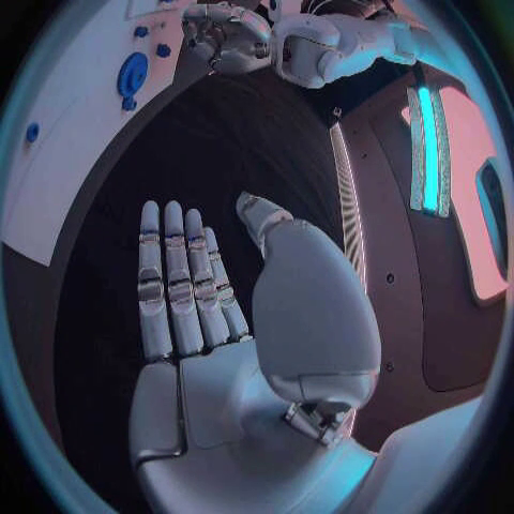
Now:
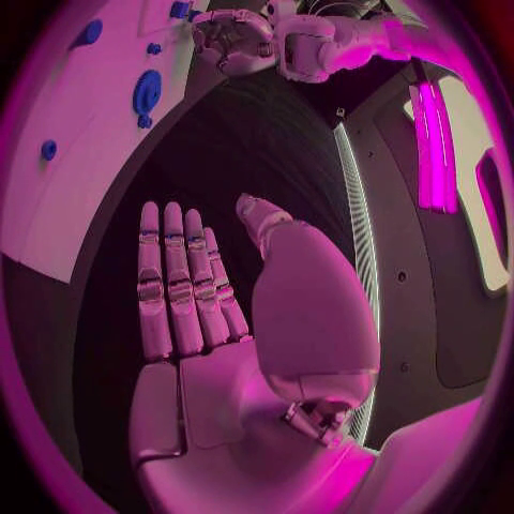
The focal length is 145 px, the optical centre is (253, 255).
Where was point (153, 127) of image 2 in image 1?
[139, 110]
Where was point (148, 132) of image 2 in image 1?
[133, 113]
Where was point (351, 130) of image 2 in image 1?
[347, 130]
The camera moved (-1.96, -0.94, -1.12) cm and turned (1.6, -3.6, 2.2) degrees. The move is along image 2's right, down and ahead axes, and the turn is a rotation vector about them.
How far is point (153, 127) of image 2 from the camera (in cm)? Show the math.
Same point in image 1: (139, 110)
Lens distortion: too large to triangulate
Depth ≈ 21.0 cm
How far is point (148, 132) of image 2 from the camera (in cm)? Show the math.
Same point in image 1: (133, 113)
Lens distortion: too large to triangulate
Depth ≈ 19.9 cm
